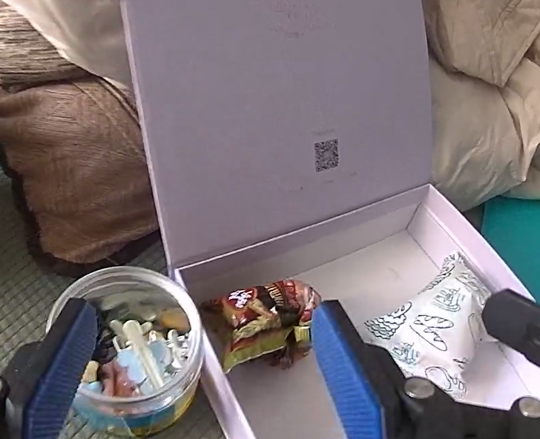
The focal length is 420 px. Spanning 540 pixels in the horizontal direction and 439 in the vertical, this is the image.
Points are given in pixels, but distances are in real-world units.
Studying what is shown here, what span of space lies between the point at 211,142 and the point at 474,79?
27.9cm

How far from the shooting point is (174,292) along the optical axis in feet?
0.70

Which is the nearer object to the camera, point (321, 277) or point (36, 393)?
point (36, 393)

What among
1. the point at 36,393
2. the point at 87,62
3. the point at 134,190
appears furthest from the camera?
the point at 134,190

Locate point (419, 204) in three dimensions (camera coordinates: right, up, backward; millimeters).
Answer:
(128, 12, -338)

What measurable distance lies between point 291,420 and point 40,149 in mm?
255

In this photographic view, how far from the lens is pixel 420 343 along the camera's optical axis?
0.26 metres

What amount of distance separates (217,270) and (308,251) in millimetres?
75

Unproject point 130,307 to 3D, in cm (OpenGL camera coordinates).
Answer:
(-7.9, -5.2, -22.6)

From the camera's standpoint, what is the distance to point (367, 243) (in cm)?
33.7

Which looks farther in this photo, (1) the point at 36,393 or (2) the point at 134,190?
(2) the point at 134,190

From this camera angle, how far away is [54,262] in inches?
10.72

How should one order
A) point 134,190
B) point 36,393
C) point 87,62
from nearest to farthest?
point 36,393 < point 87,62 < point 134,190

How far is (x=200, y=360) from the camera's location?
0.19 meters

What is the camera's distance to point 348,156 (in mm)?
285

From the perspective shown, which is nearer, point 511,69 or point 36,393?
point 36,393

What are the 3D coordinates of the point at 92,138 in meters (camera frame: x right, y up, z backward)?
(-0.125, 0.058, -0.272)

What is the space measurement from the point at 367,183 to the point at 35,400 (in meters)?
0.27

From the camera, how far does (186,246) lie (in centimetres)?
24.5

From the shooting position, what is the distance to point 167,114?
21.8cm

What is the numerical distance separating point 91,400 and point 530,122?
437 mm

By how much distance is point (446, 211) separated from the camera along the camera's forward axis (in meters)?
0.32

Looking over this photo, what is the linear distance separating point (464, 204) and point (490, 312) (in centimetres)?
24.5
